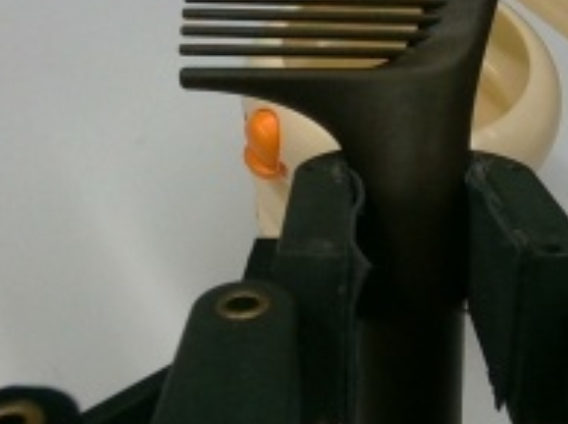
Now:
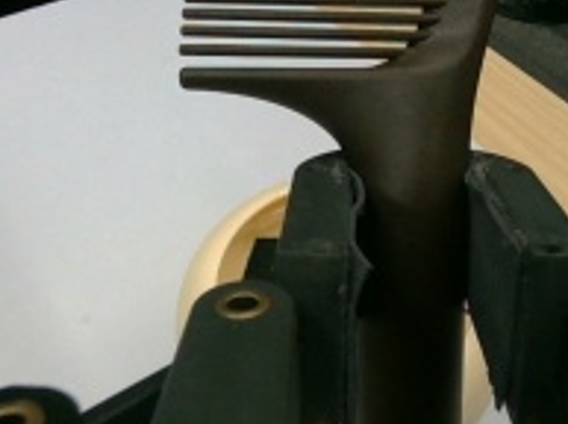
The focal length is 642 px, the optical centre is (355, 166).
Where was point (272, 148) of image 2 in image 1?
hidden
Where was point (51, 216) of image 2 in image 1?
[105, 53]
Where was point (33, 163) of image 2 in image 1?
[85, 8]
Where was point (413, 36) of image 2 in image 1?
moved
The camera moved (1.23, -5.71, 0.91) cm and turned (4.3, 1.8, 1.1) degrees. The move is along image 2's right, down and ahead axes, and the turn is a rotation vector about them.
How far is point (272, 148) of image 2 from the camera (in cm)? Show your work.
In image 1: hidden, so can't triangulate
Depth by eye ~ 36.7 cm
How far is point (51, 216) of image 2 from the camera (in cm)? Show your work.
In image 1: (105, 53)
Lens distortion: small
With the camera's turn undone = (105, 53) rotated by (-4.3, -1.8, -1.1) degrees = (82, 106)
Parallax in y = 106 - 216 = -110 px
Pixels from centre = 106 - 166 = -60 px
Depth = (focal length * move down - pixels from centre * move ahead) / parallax = (642 * (-5.71) - (-60) * 0.91) / (-110) = (-3665.82 - (-54.6)) / (-110) = -3611.22 / (-110) = 32.8 cm
